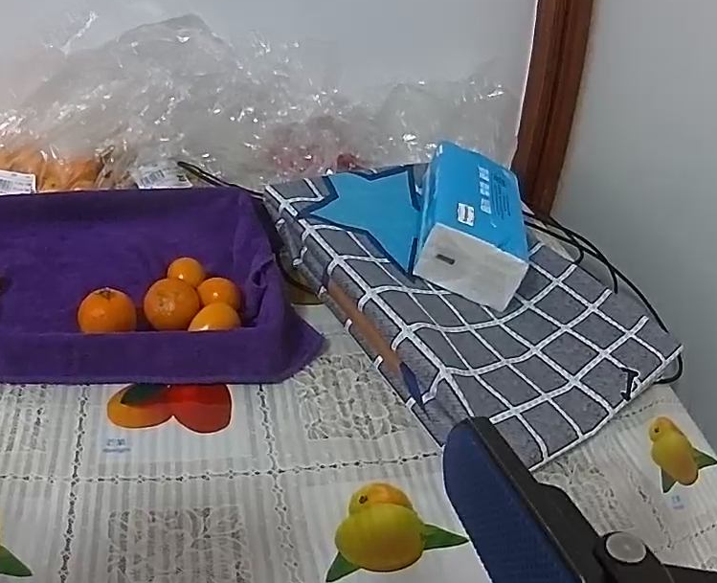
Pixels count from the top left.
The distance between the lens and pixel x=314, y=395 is 15.8 in.
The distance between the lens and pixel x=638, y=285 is 26.0 in.
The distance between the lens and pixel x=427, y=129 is 26.7 in.
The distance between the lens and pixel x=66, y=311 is 16.6 in.
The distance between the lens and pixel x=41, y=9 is 20.5 in.
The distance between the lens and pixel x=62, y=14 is 20.9 in.
